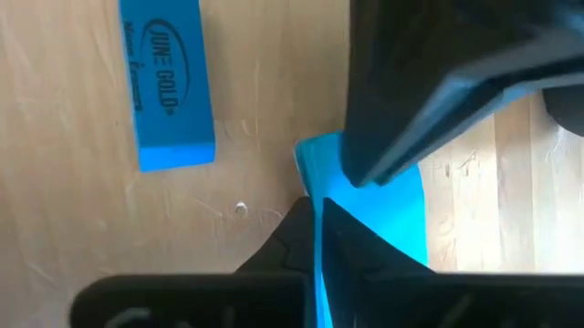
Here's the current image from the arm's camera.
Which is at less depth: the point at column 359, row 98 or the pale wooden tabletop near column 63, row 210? the pale wooden tabletop near column 63, row 210
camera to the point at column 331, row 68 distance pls approximately 9.3 cm
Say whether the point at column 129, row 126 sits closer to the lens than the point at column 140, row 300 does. no
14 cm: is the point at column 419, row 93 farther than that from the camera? no
